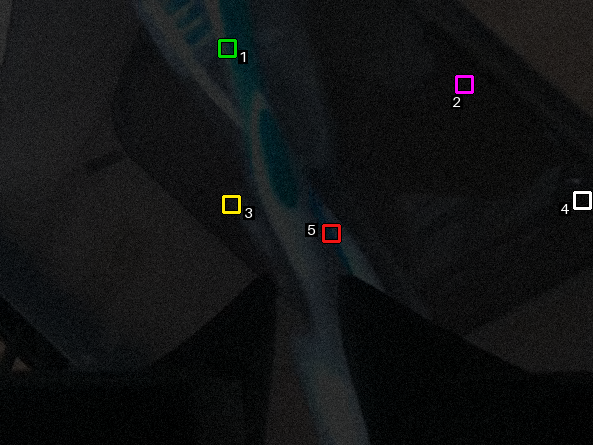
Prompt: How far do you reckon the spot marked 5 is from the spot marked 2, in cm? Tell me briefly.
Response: Close to 6.5 cm.

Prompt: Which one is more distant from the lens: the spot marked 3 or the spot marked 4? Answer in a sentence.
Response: The spot marked 3 is further.

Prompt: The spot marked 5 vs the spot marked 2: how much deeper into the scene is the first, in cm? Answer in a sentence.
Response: The spot marked 5 is farther by 2.8 cm.

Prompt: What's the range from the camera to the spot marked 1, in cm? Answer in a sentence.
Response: It's about 12.1 cm away.

